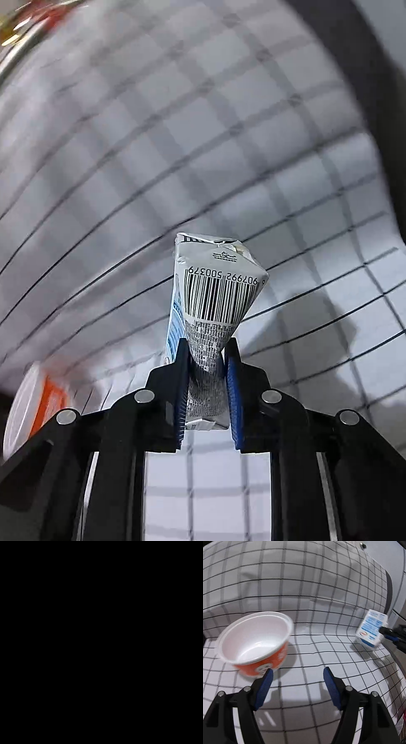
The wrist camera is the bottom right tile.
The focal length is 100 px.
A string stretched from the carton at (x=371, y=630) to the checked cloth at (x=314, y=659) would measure 0.169 m.
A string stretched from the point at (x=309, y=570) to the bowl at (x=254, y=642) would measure 0.216 m.
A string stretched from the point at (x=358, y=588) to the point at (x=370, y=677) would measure 0.262 m.
